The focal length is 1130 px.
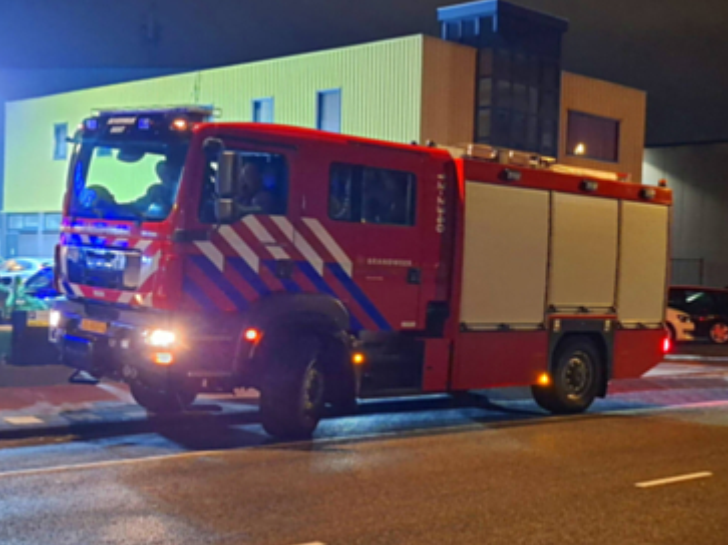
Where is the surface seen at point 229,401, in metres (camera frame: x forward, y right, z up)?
(15.14, -1.79, -1.73)

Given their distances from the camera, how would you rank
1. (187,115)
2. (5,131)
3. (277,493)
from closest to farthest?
1. (277,493)
2. (187,115)
3. (5,131)

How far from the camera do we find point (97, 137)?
40.5 ft

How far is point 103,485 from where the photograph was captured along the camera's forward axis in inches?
379

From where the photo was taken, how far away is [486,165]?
14179 mm

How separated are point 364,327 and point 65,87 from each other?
4356 centimetres

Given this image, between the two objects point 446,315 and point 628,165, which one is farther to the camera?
point 628,165

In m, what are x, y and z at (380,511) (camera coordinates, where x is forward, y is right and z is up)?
(8.72, 0.13, -1.87)

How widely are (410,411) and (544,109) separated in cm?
2271

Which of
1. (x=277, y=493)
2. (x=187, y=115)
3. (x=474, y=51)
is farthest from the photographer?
(x=474, y=51)

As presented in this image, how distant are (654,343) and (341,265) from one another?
20.5ft

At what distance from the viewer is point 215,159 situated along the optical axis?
453 inches

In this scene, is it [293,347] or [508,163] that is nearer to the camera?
[293,347]

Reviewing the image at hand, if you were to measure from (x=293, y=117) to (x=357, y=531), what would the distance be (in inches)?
1153

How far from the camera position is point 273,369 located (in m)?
12.1

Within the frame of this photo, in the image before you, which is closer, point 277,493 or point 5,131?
point 277,493

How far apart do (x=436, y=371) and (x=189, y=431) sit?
9.80 ft

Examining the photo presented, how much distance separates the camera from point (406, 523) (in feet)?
27.3

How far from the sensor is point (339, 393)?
40.9 ft

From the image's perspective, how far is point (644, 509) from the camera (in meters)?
9.03

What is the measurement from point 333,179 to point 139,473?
4051 mm

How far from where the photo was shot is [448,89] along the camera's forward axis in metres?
33.6

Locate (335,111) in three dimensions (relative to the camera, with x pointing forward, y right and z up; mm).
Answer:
(34905, -849, 4962)
